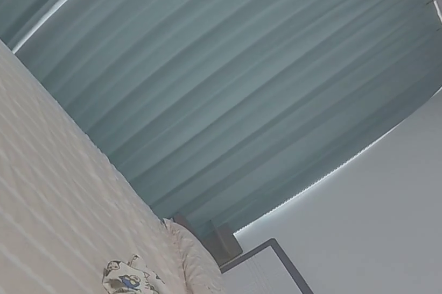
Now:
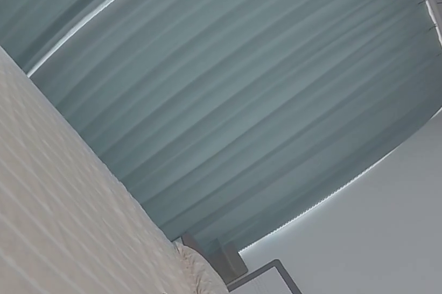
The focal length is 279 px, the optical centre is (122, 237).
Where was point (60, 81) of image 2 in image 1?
[46, 56]
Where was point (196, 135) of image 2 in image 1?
[185, 109]
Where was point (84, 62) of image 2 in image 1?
[69, 36]
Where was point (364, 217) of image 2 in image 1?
[366, 194]
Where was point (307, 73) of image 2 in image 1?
[301, 45]
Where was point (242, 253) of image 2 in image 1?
[237, 235]
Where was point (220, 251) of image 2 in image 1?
[214, 233]
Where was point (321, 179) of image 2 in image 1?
[319, 157]
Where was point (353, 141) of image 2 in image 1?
[353, 116]
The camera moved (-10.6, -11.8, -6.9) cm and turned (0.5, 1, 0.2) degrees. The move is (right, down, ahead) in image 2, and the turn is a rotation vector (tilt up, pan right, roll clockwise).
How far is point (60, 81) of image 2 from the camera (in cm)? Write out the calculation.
Match in image 1: (46, 56)
Lens distortion: too large to triangulate
Depth by eye ~ 146.2 cm
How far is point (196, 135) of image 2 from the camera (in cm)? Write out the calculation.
Match in image 1: (185, 109)
Lens distortion: too large to triangulate
Depth by eye ~ 158.3 cm
